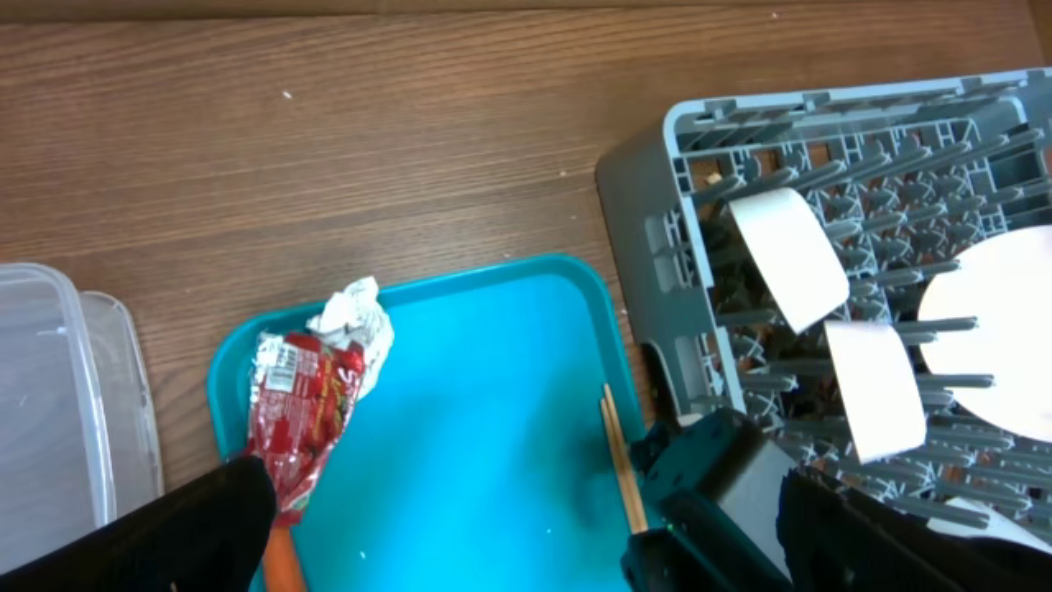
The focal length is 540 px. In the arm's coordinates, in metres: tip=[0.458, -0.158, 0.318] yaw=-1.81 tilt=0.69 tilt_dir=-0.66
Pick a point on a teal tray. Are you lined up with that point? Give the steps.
Teal tray: pixel (466, 502)
Going straight down, the gripper lands at: (389, 408)
Offset right in the image: about 0.059 m
Offset up in the image: about -0.070 m
Image right, in the arm's axes = (cos(yaw), sin(yaw)) = (cos(-1.81), sin(-1.81)) = (-0.237, -0.972)
Image up, in the arm's axes = (-sin(yaw), cos(yaw)) = (0.972, -0.237)
Move = offset right * image right + offset up * image up = 0.059 * (-0.237, -0.972) + (-0.070) * (0.972, -0.237) = (-0.082, -0.041) m
New position = tip + move = (0.458, -0.158) + (-0.082, -0.041) = (0.376, -0.199) m
Distance to move = sqrt((-0.082)^2 + (-0.041)^2) = 0.092 m
Lined up (within 0.02 m)? 0.092 >= 0.02, so no
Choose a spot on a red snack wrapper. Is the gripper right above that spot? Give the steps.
Red snack wrapper: pixel (308, 372)
Going straight down, the gripper lands at: (389, 408)
Offset right in the image: about -0.057 m
Offset up in the image: about 0.025 m
Image right, in the arm's axes = (cos(yaw), sin(yaw)) = (cos(-1.81), sin(-1.81)) = (-0.237, -0.972)
Image up, in the arm's axes = (-sin(yaw), cos(yaw)) = (0.972, -0.237)
Move = offset right * image right + offset up * image up = -0.057 * (-0.237, -0.972) + 0.025 * (0.972, -0.237) = (0.038, 0.049) m
New position = tip + move = (0.458, -0.158) + (0.038, 0.049) = (0.496, -0.109) m
Distance to move = sqrt(0.038^2 + 0.049^2) = 0.062 m
Lined up (within 0.02 m)? 0.062 >= 0.02, so no
